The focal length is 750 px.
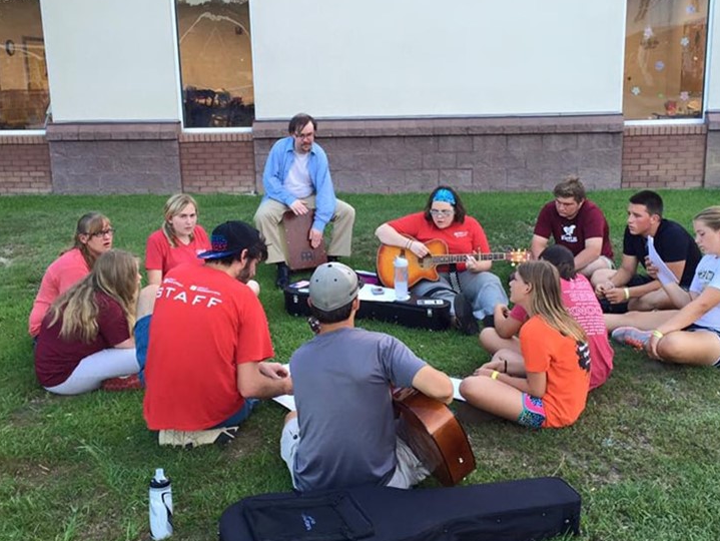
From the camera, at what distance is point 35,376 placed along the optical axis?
484cm

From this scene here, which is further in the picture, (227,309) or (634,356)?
(634,356)

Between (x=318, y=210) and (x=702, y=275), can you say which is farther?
(x=318, y=210)

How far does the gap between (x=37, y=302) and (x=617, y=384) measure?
12.3 feet

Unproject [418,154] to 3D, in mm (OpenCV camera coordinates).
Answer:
(851, -1693, 11018)

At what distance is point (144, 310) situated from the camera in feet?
14.5

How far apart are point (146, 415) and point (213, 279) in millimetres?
797

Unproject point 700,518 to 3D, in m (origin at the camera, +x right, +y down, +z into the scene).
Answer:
(1.41, 1.02, 3.08)

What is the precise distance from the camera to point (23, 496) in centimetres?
342

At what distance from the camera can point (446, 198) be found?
584cm

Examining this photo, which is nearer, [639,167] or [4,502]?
[4,502]

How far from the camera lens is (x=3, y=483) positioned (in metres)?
3.55

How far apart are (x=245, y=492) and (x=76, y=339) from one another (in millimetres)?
1634

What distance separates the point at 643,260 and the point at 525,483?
3.15m

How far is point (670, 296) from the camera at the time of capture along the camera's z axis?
17.1 feet

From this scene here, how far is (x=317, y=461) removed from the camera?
307 centimetres

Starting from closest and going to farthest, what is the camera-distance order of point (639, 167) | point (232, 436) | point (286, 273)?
point (232, 436) < point (286, 273) < point (639, 167)

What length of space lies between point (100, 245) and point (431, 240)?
2.48 m

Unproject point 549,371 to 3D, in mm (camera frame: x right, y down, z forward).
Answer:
(957, 509, 3788)

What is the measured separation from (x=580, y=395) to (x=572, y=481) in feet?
1.94

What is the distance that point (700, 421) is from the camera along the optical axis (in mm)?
3949

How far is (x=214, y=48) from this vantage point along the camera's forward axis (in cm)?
1157

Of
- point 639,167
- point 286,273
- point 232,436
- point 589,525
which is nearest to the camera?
point 589,525
